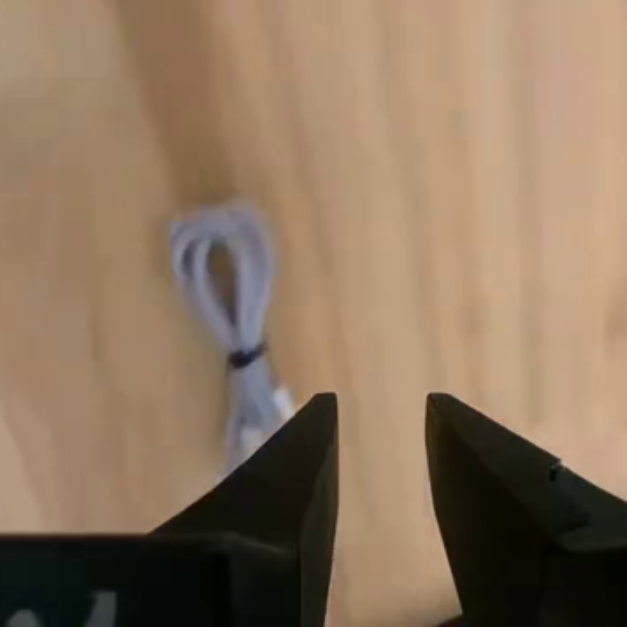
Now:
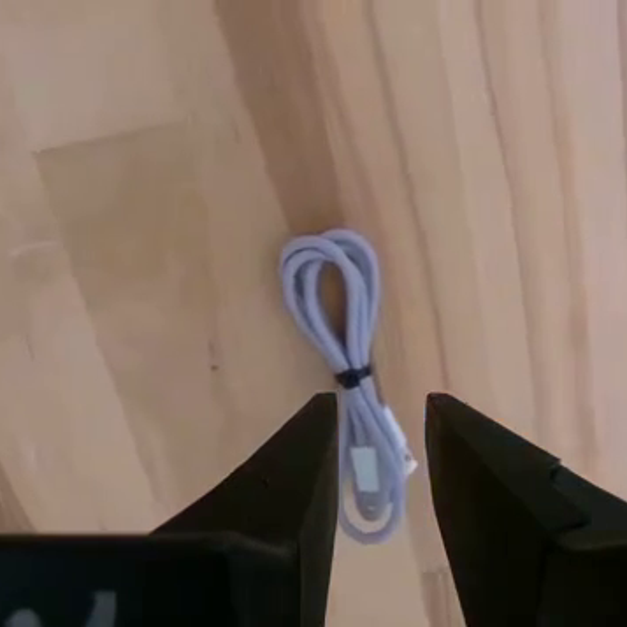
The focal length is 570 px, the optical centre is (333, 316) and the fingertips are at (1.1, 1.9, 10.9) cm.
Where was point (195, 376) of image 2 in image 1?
[76, 359]
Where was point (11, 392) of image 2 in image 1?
out of view
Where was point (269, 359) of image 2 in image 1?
[156, 340]
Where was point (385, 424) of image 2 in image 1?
[277, 406]
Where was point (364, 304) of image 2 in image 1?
[256, 284]
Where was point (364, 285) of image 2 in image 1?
[256, 265]
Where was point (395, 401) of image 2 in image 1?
[290, 382]
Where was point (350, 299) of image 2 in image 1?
[240, 279]
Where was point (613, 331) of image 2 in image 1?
[507, 319]
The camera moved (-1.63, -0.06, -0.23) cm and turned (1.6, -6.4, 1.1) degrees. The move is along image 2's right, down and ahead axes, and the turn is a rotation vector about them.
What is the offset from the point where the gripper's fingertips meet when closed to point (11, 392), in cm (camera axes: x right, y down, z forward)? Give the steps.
In image 1: out of view, so can't triangulate
Depth ~ 19.0 cm
Right of the camera = (x - centre x) * depth / focal length = (11 - 333) * 19.0 / 570 = -10.7 cm
Down from the camera = (y - centre y) * depth / focal length = (392 - 316) * 19.0 / 570 = 2.5 cm
Offset = (right, down, depth) - fingertips = (-10.7, 2.5, 19.0) - (1.1, 1.9, 10.9) = (-11.8, 0.6, 8.1) cm
Is that point where the fingertips would close? no
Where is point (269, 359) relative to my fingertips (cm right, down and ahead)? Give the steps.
In image 1: (156, 340)
Lens distortion: small
Corrected for the turn = (156, 340) rotated by (-1.6, 6.4, -1.1) degrees = (224, 358)
Parallax in x = 224 - 269 = -45 px
Pixels from centre = 224 - 333 = -109 px
Depth = (focal length * move right - pixels from centre * move ahead) / parallax = (570 * (-1.63) - (-109) * (-0.23)) / (-45) = (-929.1 - 25.07) / (-45) = -954.17 / (-45) = 21.2 cm
Right of the camera = (x - centre x) * depth / focal length = (269 - 333) * 21.2 / 570 = -2.4 cm
Down from the camera = (y - centre y) * depth / focal length = (359 - 316) * 21.2 / 570 = 1.6 cm
Offset = (right, down, depth) - fingertips = (-2.4, 1.6, 21.2) - (1.1, 1.9, 10.9) = (-3.5, -0.3, 10.3) cm
Is that point where the fingertips would close? no
